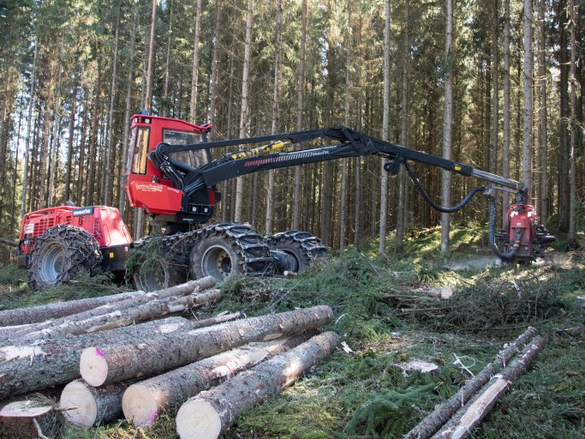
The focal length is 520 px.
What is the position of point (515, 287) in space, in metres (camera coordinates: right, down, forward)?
(2.98, 0.91, 6.96)

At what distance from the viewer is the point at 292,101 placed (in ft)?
89.4

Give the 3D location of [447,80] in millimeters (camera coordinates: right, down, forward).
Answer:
(5127, -4603, 17199)

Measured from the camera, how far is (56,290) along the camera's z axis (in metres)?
9.25

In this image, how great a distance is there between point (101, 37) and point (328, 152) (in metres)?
21.0

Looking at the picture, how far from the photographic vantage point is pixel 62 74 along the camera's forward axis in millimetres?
27229

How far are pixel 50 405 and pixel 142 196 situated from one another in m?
6.48

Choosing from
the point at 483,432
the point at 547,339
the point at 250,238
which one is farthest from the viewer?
the point at 250,238

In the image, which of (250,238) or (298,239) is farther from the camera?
(298,239)

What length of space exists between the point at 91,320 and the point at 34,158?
30869mm

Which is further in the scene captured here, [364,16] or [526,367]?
[364,16]

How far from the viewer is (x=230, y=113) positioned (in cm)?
2566

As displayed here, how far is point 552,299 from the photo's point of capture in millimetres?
6775

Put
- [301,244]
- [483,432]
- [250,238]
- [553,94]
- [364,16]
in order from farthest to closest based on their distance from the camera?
[553,94]
[364,16]
[301,244]
[250,238]
[483,432]

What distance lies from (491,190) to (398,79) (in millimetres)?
16764

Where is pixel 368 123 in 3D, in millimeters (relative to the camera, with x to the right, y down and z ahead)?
(4456, -5632, 30403)

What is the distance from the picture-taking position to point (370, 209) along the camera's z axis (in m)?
37.0

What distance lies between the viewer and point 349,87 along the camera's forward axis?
23498 mm

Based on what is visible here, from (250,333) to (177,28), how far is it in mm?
21531

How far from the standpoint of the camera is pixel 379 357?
5284mm

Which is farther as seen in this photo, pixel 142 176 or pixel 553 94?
pixel 553 94

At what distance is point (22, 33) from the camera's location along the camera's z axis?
2473 cm

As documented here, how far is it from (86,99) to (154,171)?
24.2 metres
